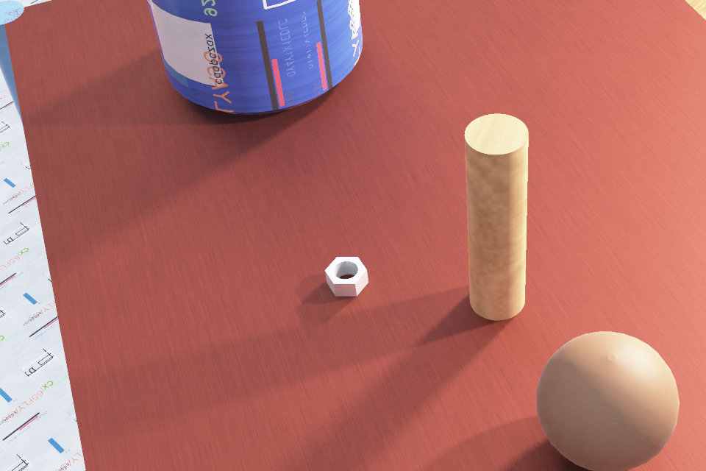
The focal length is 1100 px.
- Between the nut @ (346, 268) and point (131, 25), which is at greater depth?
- The more distant is point (131, 25).
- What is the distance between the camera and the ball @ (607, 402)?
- That's 0.300 m.
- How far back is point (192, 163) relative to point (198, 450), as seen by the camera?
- Just about 0.099 m.
